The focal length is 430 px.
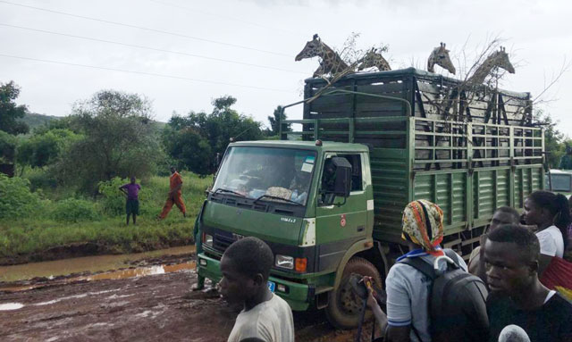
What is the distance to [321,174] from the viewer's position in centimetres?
472

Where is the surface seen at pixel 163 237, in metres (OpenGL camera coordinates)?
(-2.83, -1.52, -10.00)

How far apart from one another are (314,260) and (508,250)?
2.77 m

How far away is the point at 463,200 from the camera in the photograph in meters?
6.17

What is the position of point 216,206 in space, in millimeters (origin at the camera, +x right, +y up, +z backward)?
(-831, -429, -5215)

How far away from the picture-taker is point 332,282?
15.6ft

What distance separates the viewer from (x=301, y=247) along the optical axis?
4395 millimetres

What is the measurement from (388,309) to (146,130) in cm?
1480

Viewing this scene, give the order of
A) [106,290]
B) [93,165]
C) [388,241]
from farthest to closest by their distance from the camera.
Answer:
[93,165], [106,290], [388,241]

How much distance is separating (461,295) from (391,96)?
4001 millimetres

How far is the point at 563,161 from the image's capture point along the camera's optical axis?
13070mm

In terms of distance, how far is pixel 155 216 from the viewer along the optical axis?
1160cm

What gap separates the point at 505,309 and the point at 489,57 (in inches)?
231

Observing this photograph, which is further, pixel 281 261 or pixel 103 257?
pixel 103 257

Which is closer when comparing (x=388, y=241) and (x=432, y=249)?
(x=432, y=249)

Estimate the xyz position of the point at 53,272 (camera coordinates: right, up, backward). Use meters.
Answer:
(-4.26, -1.87, -7.96)

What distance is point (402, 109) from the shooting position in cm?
568

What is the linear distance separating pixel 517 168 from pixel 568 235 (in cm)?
424

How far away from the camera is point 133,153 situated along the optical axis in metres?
14.8

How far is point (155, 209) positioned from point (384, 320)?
10515 mm

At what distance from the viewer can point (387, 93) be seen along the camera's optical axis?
594 centimetres

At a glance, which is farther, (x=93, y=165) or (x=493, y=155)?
(x=93, y=165)

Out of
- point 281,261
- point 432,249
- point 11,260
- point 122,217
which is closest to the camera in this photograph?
point 432,249
